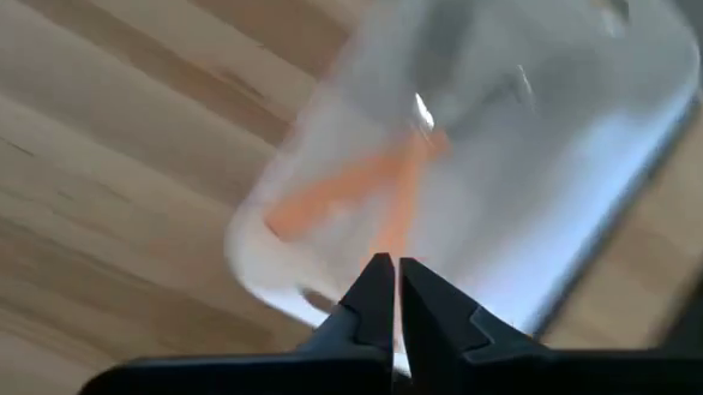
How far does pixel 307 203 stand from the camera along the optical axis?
230 millimetres

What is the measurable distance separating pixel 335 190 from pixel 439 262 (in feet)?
0.275

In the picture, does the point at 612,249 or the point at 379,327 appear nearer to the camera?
the point at 379,327

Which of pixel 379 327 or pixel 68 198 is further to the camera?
pixel 68 198

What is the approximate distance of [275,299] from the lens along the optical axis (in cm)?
23.9

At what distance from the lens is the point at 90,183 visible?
0.210 metres

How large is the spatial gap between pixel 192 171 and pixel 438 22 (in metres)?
0.161

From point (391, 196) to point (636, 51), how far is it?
0.178 metres

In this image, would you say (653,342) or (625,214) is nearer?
(625,214)

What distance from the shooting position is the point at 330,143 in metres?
0.225

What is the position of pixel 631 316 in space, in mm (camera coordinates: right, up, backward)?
(216, -92, -288)

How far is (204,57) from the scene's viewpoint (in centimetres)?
20.7

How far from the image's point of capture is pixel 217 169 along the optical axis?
219 mm

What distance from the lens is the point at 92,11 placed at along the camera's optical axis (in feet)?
0.643

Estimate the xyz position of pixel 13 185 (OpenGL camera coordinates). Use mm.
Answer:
(-173, 6, -205)

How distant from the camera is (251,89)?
214 mm

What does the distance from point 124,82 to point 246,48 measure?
0.064 meters
